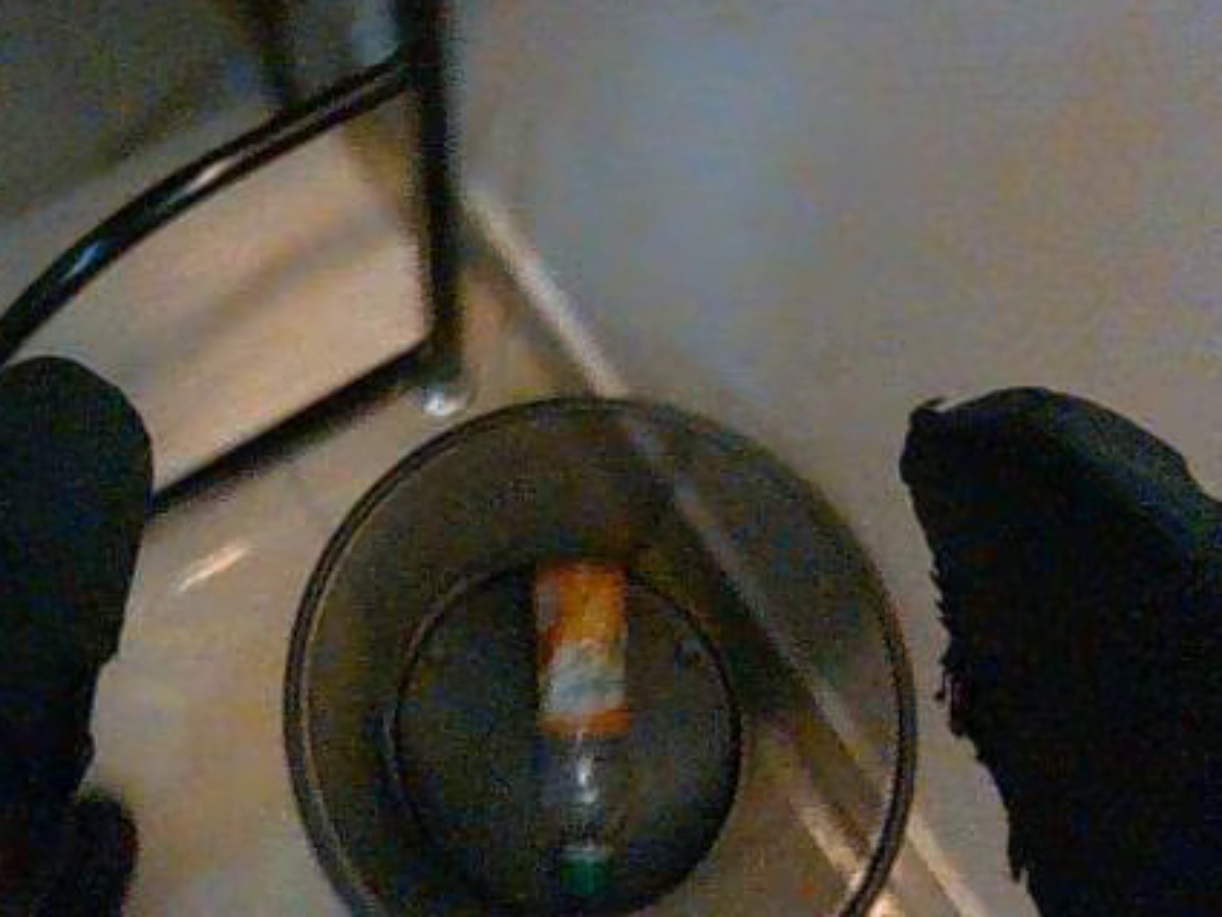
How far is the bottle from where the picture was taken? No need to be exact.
672 mm
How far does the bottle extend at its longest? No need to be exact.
183 mm
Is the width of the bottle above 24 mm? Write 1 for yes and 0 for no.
1
